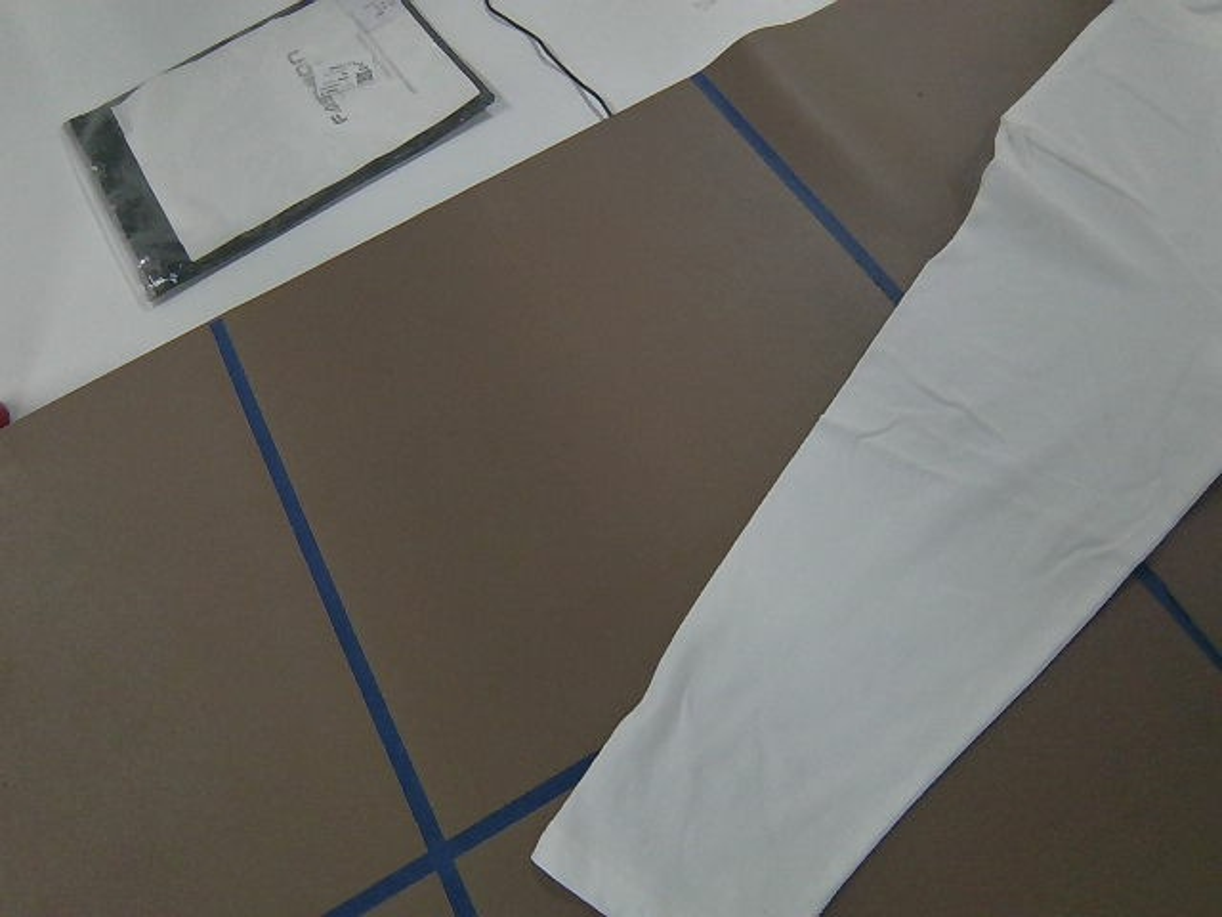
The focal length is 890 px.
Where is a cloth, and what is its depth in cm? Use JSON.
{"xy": [1024, 430], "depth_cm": 52.4}
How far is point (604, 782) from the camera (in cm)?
46.8
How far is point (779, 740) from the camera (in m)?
0.467
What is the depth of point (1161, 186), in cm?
58.3
